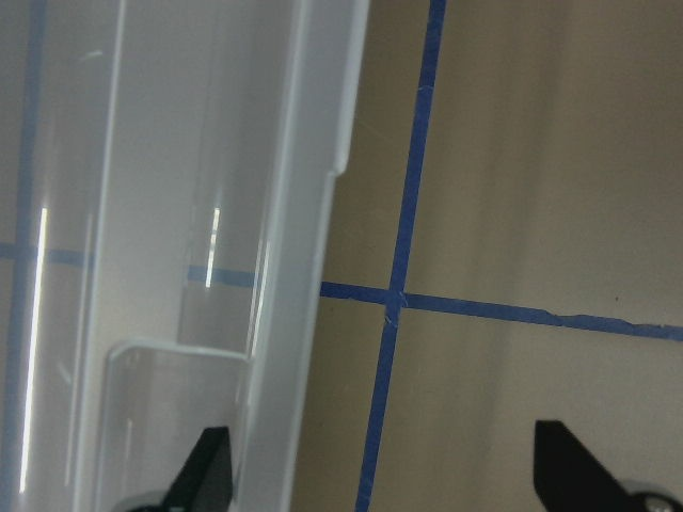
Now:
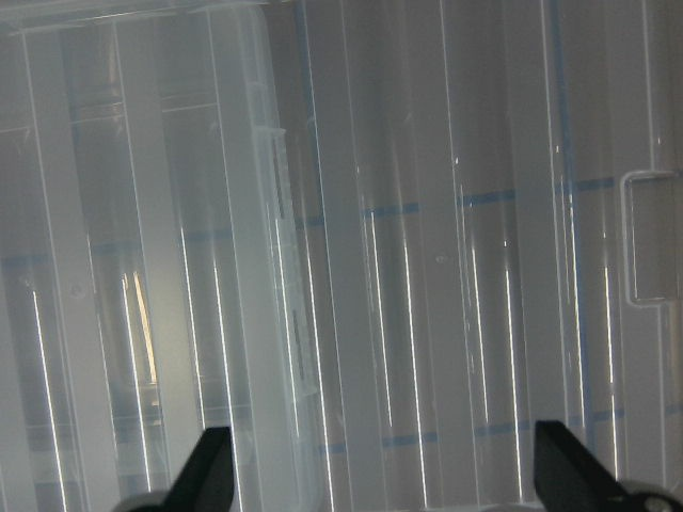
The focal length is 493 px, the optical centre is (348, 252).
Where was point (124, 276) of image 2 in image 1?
out of view
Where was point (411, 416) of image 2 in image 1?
out of view
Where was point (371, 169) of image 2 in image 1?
out of view
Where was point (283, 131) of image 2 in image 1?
out of view
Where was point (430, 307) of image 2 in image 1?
out of view
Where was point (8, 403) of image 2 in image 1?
out of view
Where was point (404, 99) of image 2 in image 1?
out of view
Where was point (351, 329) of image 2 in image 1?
out of view
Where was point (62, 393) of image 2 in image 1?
out of view
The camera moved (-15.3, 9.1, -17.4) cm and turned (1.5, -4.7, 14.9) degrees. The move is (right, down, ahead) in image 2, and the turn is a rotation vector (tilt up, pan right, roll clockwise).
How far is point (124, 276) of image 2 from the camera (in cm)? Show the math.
Match in image 1: out of view, so can't triangulate
Depth by eye: about 33.6 cm
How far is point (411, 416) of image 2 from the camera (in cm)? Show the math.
Match in image 1: out of view, so can't triangulate
Depth by eye: about 33.3 cm
